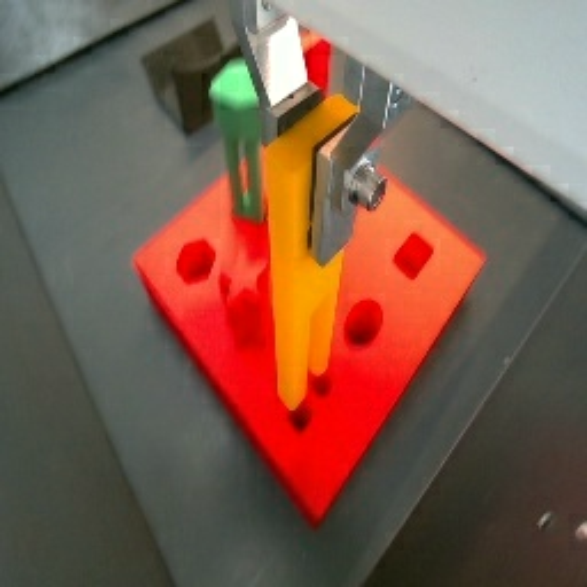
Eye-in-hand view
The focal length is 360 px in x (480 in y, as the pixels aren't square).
**Question:** Depth of the surface at (312, 517) from the viewer? No need to be exact.
**Answer:** approximately 10 inches

**Question:** What's the distance to the surface at (14, 354) from the camera position? No need to be exact.
**Answer:** approximately 12 inches

**Question:** Which is the closer of the two, the surface at (280, 111) or the surface at (244, 310)?
**Answer:** the surface at (280, 111)

